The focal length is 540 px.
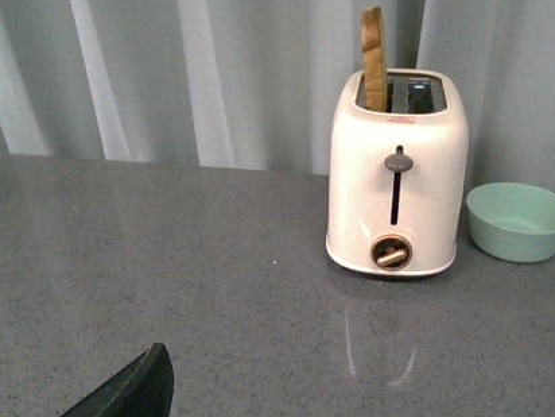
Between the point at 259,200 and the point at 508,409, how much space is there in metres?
0.423

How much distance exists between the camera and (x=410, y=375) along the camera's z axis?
0.418 metres

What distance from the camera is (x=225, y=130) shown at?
0.771 m

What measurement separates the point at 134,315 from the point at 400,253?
0.840 ft

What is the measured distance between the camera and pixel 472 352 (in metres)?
0.437

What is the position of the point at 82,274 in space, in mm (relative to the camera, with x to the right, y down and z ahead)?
(-202, 70, 579)

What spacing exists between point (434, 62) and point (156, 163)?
1.416ft

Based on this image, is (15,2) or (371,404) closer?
(371,404)

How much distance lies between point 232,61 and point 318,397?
0.469 meters

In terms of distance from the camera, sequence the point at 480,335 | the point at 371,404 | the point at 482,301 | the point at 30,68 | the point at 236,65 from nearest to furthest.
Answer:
the point at 371,404, the point at 480,335, the point at 482,301, the point at 236,65, the point at 30,68

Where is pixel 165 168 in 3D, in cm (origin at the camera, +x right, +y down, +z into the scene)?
(-16.5, -5.8, 82.6)

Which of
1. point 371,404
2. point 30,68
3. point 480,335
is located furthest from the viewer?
point 30,68

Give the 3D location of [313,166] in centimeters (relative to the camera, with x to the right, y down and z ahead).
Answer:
(5.3, -6.0, 78.9)

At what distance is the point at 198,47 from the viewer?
0.724 metres

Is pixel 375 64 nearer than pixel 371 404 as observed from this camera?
No

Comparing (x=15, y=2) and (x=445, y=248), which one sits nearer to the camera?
(x=445, y=248)

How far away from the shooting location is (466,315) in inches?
19.01

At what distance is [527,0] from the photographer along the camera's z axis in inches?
24.35

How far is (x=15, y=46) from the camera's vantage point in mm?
788

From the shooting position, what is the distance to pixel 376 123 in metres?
0.469

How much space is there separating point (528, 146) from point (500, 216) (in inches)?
4.88

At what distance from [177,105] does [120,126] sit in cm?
8.5

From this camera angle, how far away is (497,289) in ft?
1.689
